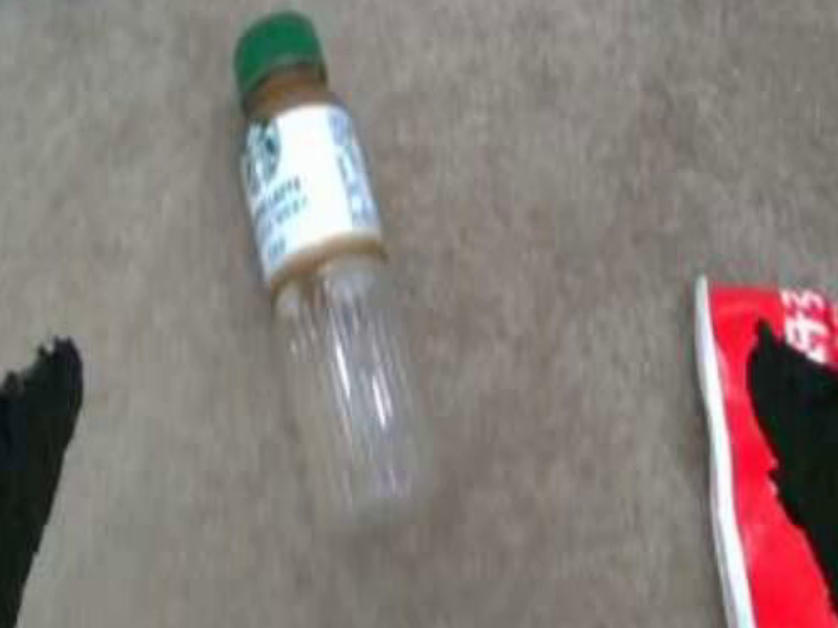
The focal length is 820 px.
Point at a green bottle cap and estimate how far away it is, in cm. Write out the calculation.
Location: (281, 39)
Endpoints: (234, 67), (315, 32)
Apparent span = √((315 - 234)² + (67 - 32)²) = 88 px
True span ≈ 3.6 cm
Depth = focal length × true span / apparent span = 820 × 3.6 / 88 = 33.5 cm
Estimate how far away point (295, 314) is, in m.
0.339
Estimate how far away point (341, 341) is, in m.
0.350
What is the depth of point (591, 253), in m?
0.409
